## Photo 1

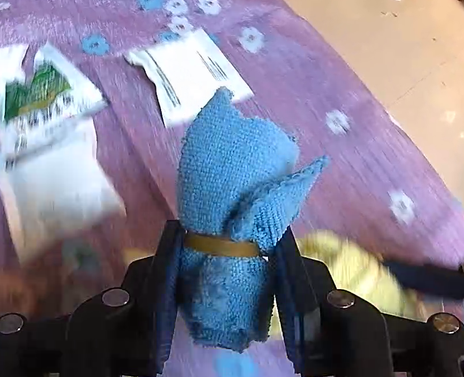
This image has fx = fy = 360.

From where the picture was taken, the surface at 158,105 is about 0.245 meters away.
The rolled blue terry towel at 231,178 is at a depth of 0.107 meters.
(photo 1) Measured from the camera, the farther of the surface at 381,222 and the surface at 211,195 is the surface at 381,222.
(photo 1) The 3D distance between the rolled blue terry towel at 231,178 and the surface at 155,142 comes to 0.138 meters.
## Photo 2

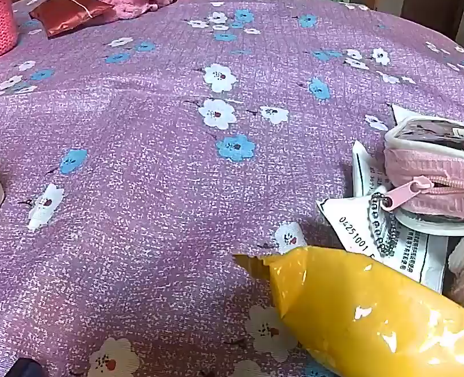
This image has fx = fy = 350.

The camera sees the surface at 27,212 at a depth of 0.141 meters.
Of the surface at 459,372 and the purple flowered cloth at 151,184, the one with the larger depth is the purple flowered cloth at 151,184.
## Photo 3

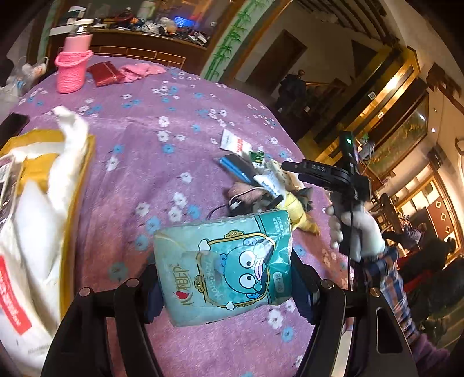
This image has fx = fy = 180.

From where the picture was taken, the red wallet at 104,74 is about 0.294 meters away.
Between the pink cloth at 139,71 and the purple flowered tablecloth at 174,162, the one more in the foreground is the purple flowered tablecloth.
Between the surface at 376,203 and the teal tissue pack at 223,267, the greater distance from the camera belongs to the surface at 376,203.
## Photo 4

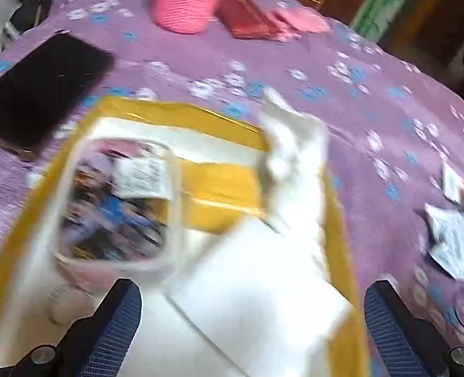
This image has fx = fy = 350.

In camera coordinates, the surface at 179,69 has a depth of 0.361 meters.
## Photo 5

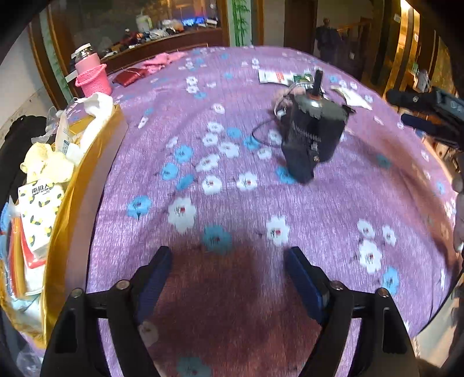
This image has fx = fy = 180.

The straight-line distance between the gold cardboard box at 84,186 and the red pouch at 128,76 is 0.462 meters.
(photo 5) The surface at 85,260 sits 0.107 meters from the camera.
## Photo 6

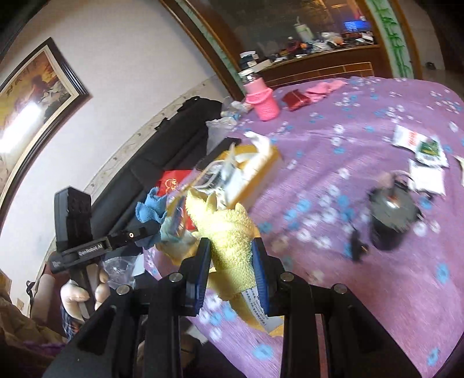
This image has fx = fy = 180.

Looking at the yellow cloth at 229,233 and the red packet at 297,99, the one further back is the red packet.
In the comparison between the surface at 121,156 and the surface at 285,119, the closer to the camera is the surface at 285,119.
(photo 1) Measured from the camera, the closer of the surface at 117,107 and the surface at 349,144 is the surface at 117,107.
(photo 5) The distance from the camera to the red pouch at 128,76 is 0.367 meters.
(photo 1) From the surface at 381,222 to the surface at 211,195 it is 0.190 meters.
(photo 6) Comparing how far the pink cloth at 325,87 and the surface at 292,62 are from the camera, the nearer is the pink cloth at 325,87.
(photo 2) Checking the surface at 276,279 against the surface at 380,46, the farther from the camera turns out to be the surface at 380,46.
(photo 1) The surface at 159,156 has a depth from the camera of 0.230 meters.
